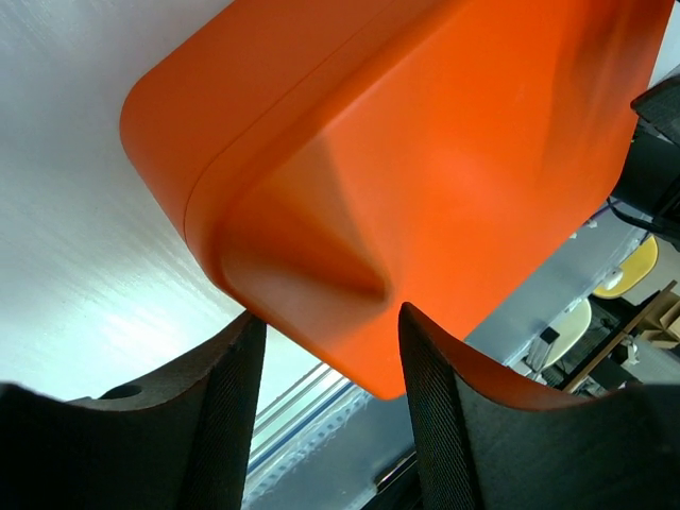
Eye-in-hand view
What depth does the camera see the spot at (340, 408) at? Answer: 38.1 cm
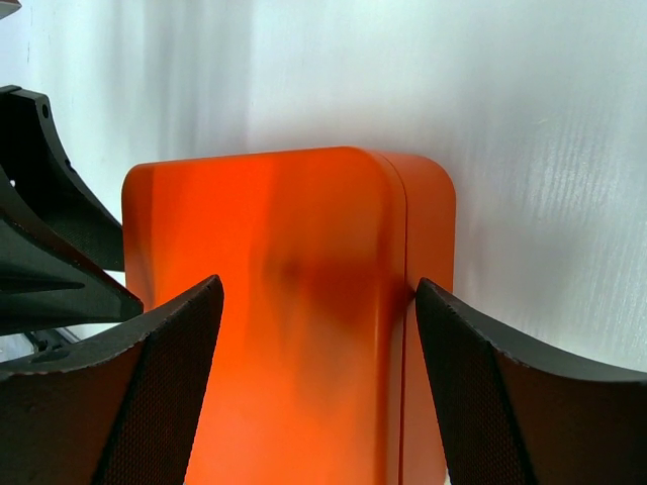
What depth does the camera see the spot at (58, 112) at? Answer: 42.8 cm
